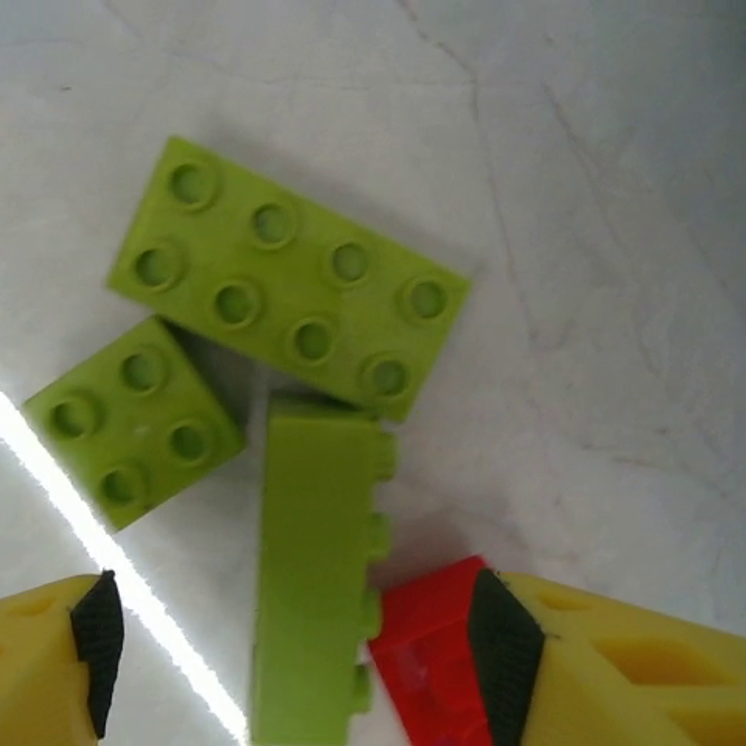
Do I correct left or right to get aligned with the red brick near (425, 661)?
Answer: Hmm, right.
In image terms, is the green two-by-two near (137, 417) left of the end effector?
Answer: yes
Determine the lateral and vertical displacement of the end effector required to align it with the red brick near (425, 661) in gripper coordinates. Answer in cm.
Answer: Go 2.7 cm right and 3.5 cm down.
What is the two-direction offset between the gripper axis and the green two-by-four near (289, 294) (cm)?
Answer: You'd move 0.1 cm left and 3.5 cm up.
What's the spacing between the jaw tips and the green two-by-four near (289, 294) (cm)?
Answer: 5.5 cm in a straight line.
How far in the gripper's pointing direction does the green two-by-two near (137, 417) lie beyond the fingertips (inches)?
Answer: About 1.3 in along the axis.
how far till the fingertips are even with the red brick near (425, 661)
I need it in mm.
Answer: 18 mm along the approach axis.
